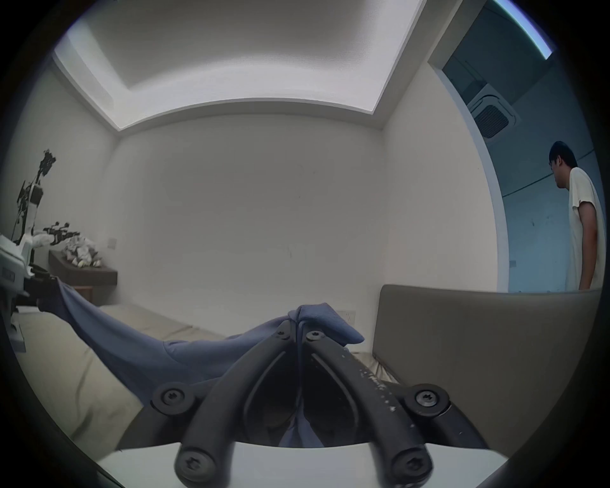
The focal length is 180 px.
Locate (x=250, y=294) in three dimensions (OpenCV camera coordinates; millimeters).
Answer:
(-359, 325, 1122)

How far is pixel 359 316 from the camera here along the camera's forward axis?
114.0 cm

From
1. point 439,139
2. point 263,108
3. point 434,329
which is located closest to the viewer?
point 434,329

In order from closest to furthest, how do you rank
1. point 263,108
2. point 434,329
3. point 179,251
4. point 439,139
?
point 434,329
point 439,139
point 179,251
point 263,108

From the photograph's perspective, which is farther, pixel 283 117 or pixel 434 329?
pixel 283 117

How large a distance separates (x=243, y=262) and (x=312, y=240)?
482 mm

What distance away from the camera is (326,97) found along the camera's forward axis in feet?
4.035

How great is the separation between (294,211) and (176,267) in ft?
3.192

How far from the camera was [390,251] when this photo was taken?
115.7 cm

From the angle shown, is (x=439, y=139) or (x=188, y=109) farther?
(x=188, y=109)

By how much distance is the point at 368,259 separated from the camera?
1195mm

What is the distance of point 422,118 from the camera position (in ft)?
2.481

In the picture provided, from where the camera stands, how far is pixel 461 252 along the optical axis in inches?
21.36

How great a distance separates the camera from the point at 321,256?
118.2 centimetres

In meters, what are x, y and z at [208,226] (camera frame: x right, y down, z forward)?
(-0.691, -0.129, 1.164)

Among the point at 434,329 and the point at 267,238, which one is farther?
the point at 267,238

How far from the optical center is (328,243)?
119.6 cm

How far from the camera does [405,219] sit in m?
1.001

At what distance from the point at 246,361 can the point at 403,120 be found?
1.504 metres

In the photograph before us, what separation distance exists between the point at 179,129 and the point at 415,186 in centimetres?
209.9

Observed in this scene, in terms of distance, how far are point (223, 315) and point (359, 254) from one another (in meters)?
1.018

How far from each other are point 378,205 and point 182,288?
1567 millimetres

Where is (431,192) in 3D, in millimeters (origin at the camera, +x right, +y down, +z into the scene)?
(643, -266, 752)
